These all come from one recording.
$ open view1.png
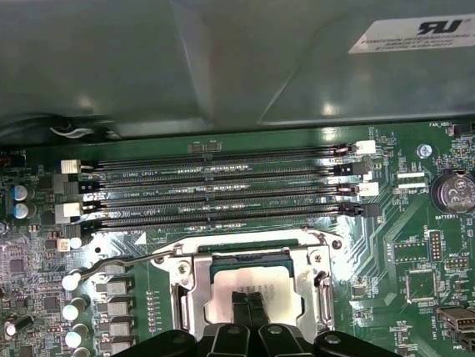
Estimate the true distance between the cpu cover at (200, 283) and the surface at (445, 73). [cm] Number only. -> 13.4
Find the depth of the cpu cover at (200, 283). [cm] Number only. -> 16.5
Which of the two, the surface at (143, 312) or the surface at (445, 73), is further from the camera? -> surface at (143, 312)
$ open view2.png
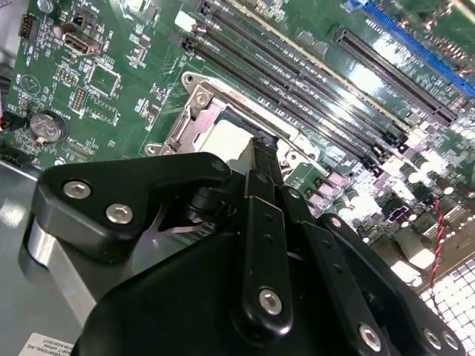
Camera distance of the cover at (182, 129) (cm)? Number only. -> 18.8
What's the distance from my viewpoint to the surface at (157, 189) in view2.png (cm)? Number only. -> 8.9
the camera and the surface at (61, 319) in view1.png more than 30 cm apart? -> No
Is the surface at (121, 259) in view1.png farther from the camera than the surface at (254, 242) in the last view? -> Yes
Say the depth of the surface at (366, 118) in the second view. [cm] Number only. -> 18.1
